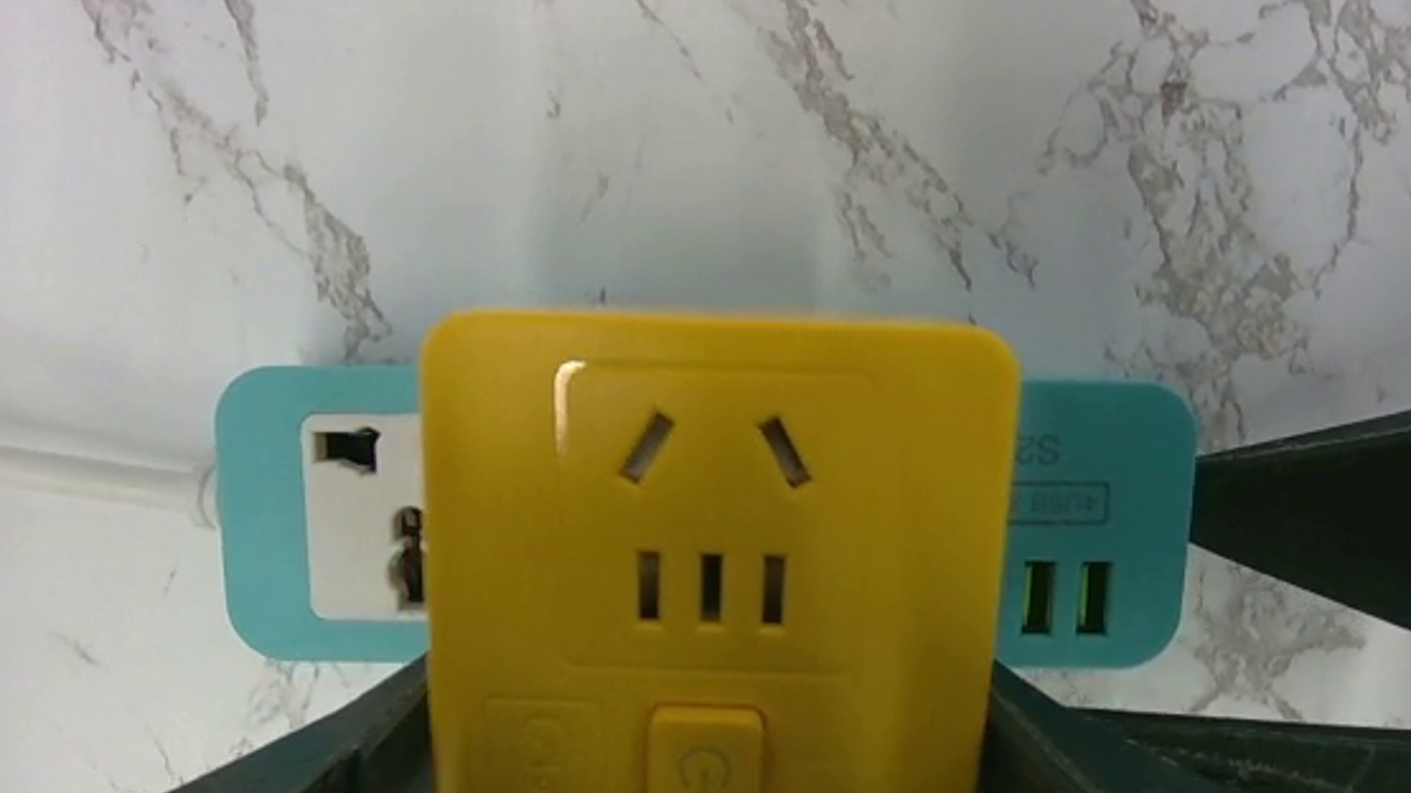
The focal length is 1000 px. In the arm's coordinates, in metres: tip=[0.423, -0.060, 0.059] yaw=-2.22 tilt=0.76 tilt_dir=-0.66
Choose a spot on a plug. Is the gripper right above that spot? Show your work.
Plug: at (715, 540)
Going straight down, the gripper lands at: (699, 655)
Error right in the image ≈ 0.002 m
Error up in the image ≈ 0.024 m
Image right, in the arm's axes = (cos(yaw), sin(yaw)) = (cos(-2.22), sin(-2.22)) = (-0.605, -0.797)
Image up, in the arm's axes = (-sin(yaw), cos(yaw)) = (0.797, -0.605)
Move = error right × image right + error up × image up = 0.002 × (-0.605, -0.797) + 0.024 × (0.797, -0.605) = (0.018, -0.016) m
New position = tip + move = (0.423, -0.060) + (0.018, -0.016) = (0.441, -0.076) m
Length of the move = √(0.018² + (-0.016)²) = 0.024 m
Lined up (within 0.02 m)? 0.024 ≥ 0.02, so no
